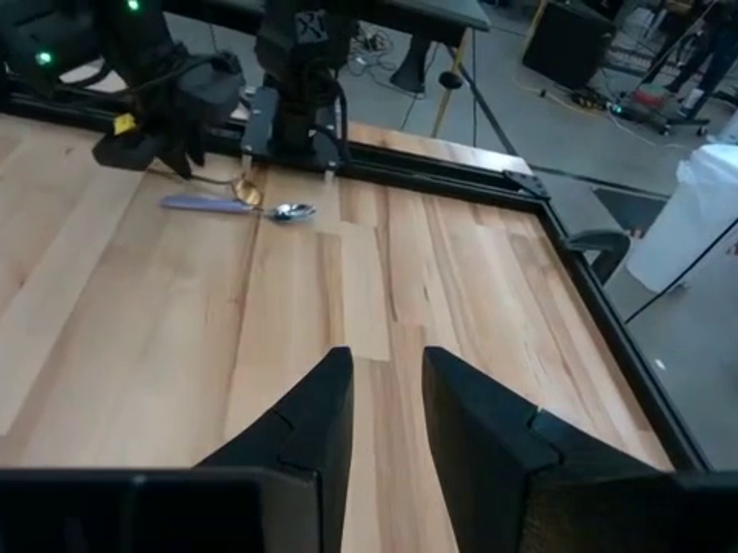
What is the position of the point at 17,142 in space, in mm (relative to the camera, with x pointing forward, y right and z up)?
(538, -395, 151)

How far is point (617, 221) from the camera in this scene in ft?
8.73

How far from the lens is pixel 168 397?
1.187ft

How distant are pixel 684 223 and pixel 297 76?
79.08 inches

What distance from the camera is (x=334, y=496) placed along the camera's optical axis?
0.234 ft

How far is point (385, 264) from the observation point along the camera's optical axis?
55.0cm

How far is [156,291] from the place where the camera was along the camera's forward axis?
0.43 meters

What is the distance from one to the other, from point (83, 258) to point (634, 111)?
4486mm

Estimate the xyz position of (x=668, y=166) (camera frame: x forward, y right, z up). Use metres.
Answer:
(3.494, 2.049, 0.754)

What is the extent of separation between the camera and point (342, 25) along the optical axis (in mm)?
563

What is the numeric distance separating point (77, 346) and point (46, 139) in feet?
1.05

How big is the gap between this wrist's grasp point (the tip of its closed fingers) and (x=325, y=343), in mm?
339

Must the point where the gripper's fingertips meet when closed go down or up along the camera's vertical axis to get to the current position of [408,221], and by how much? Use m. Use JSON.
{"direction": "up", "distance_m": 0.087}

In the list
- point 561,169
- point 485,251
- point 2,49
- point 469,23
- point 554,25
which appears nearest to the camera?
point 2,49

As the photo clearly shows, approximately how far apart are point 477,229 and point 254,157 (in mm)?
302

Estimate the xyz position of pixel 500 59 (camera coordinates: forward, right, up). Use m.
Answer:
(4.503, 1.171, 1.944)

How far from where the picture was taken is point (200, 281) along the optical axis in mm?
458

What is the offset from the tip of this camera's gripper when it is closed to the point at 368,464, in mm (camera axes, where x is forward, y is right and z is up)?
(257, -6, -120)

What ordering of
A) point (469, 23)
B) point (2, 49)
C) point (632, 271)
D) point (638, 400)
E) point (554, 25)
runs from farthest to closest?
point (554, 25), point (632, 271), point (469, 23), point (638, 400), point (2, 49)

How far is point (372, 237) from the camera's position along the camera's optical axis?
584 millimetres

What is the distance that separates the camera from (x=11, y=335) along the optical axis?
14.29 inches

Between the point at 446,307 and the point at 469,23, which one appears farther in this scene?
the point at 469,23

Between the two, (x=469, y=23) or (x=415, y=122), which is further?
(x=415, y=122)

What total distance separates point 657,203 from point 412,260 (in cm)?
292.3

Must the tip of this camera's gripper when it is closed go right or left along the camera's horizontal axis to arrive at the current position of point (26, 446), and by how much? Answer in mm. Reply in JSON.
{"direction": "left", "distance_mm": 227}

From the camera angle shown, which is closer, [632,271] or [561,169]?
[632,271]

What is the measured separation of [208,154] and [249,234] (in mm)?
167
